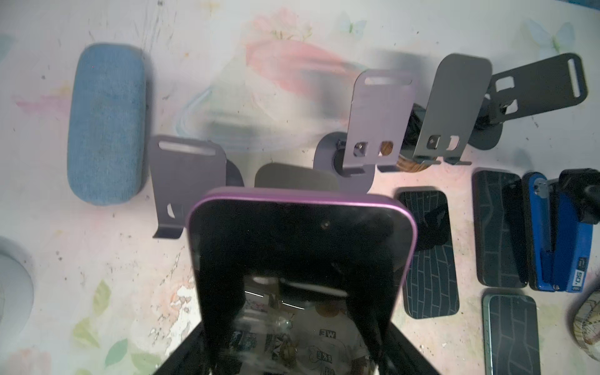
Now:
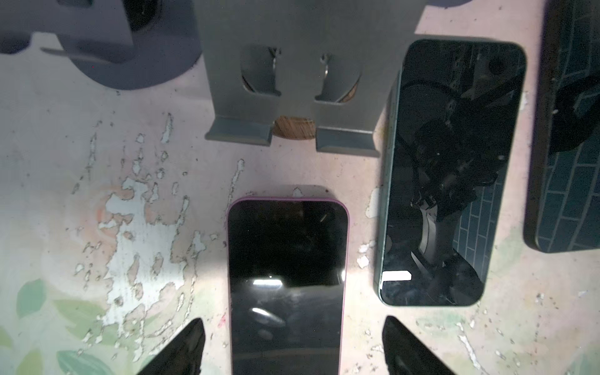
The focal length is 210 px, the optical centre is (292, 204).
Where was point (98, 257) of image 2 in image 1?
[165, 324]
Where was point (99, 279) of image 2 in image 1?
[163, 338]
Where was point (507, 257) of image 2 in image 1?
[397, 321]
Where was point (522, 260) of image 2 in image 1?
[406, 323]
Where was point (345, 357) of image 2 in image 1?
out of view
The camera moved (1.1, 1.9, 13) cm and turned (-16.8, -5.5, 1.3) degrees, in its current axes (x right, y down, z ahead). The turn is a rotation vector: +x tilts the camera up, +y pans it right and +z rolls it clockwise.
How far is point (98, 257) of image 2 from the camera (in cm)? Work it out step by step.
Match in image 1: (165, 324)
Lens distortion: small, but non-square pixels can throw off triangulation
Depth ~ 12.9 cm
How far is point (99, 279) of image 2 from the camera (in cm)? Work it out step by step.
Match in image 1: (163, 338)
Lens distortion: small, but non-square pixels can throw off triangulation
Depth ~ 13.1 cm
